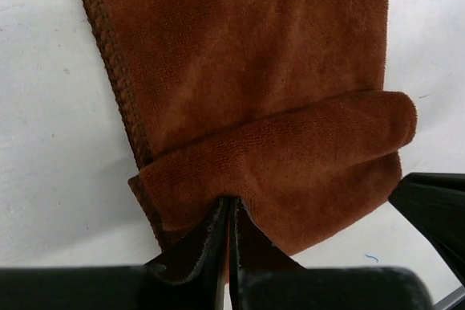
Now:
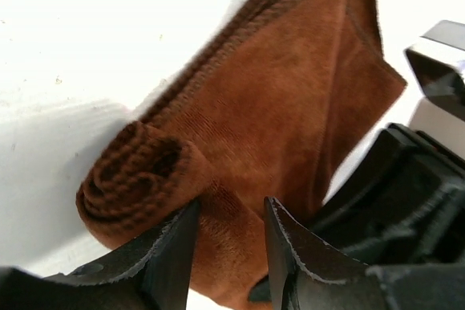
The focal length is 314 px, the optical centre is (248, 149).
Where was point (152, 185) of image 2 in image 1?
moved
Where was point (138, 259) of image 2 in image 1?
on the gripper
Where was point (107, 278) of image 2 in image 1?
on the gripper
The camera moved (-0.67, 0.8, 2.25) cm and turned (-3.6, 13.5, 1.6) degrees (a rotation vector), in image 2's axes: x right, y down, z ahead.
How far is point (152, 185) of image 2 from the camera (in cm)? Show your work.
Same point in image 1: it moved, so can't triangulate
Depth by eye ≈ 12.6 cm
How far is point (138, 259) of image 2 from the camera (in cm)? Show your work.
Same point in image 1: it moves with the camera, so can't triangulate
Depth by eye ≈ 7.8 cm
